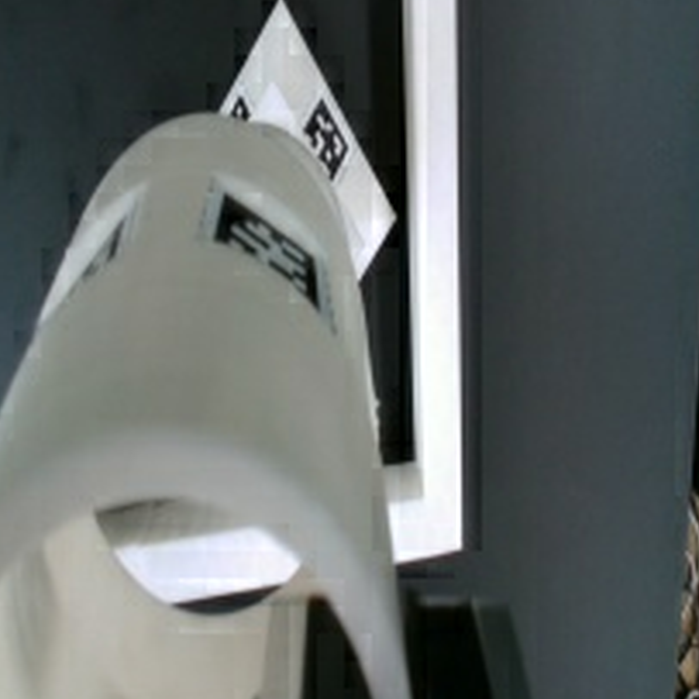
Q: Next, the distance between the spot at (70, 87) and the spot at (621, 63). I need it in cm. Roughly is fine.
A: Around 29 cm.
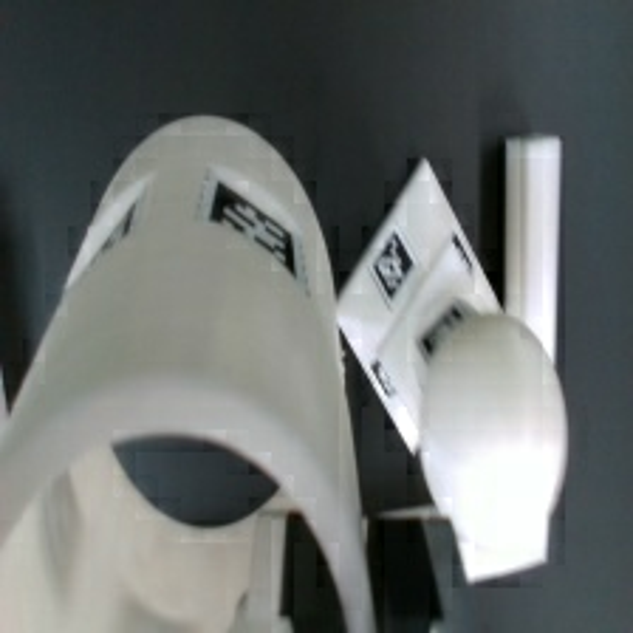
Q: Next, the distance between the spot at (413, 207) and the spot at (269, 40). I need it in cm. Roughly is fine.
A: Around 11 cm.
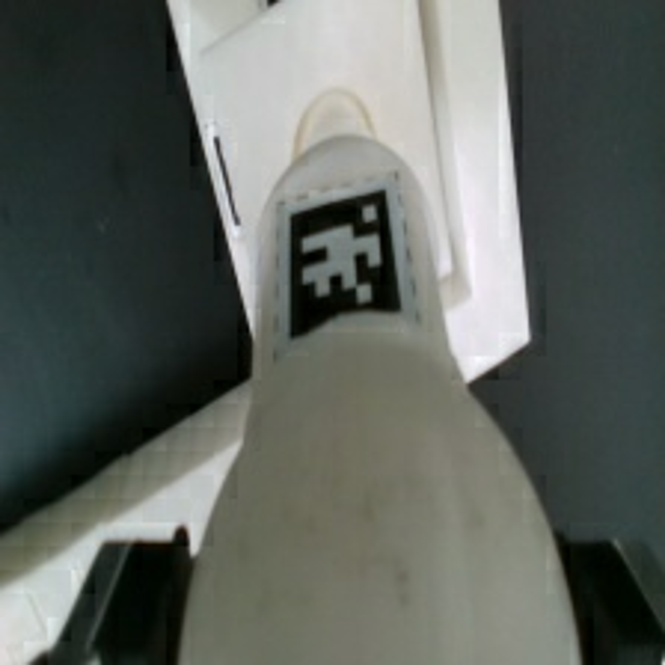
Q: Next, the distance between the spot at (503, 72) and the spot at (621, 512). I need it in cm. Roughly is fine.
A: Around 16 cm.
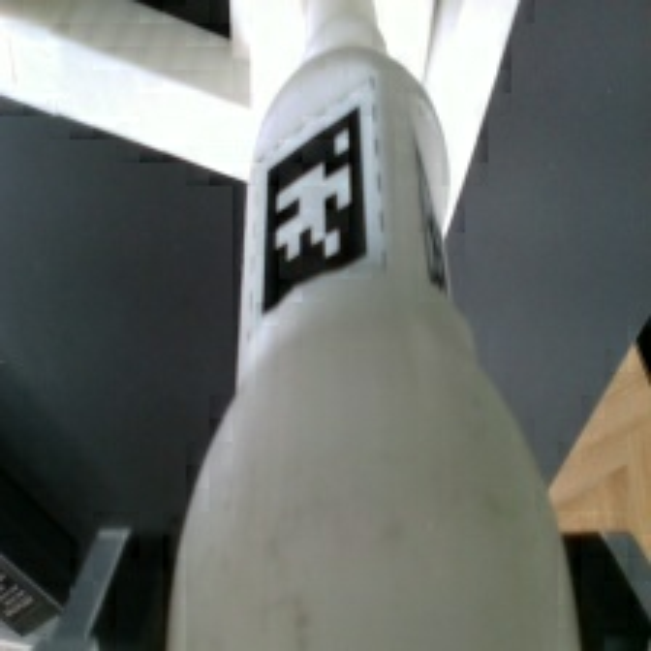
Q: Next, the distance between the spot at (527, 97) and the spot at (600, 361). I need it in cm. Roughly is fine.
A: Around 13 cm.
